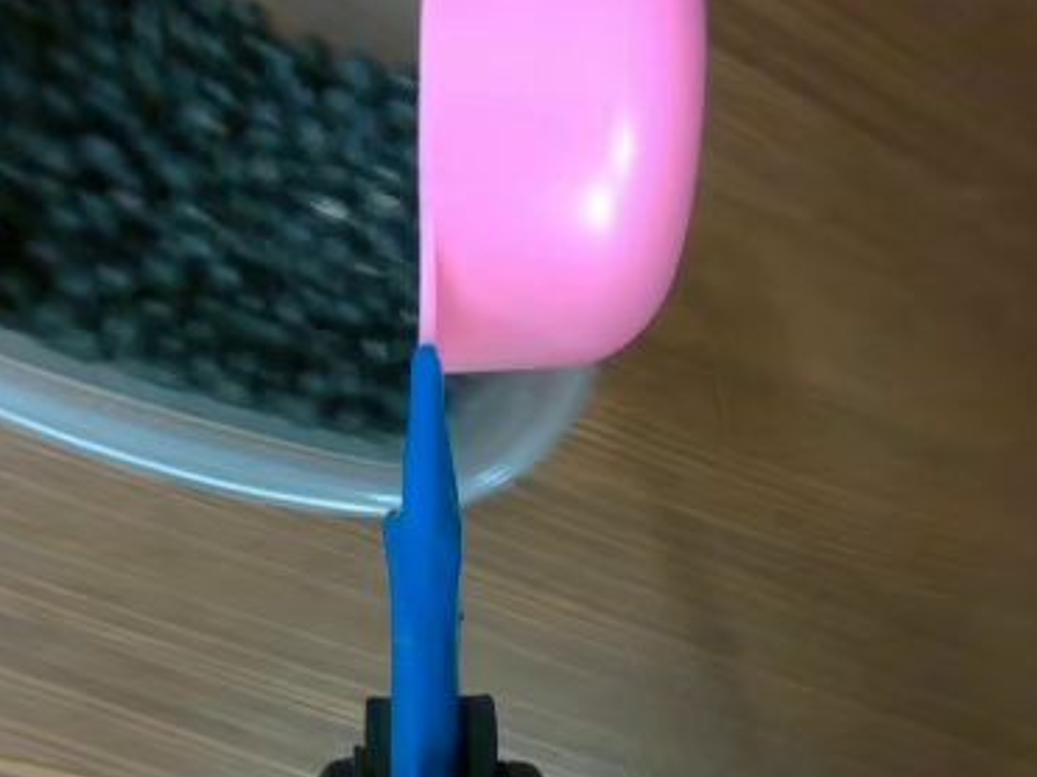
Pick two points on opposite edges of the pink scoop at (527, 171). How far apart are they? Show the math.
Actual span ≈ 3.5 cm
Edge pixels: (420, 171), (694, 171)
Span in the image = 694 − 420 = 274 px
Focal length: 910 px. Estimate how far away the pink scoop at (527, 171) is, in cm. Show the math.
Depth = focal length × actual span / span in the image = 910 × 3.5 / 274 = 11.6 cm
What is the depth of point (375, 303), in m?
0.226
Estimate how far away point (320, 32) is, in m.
0.231
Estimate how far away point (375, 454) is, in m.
0.219
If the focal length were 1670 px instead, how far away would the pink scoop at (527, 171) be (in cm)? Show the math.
Depth = focal length × actual span / span in the image = 1670 × 3.5 / 274 = 21.3 cm
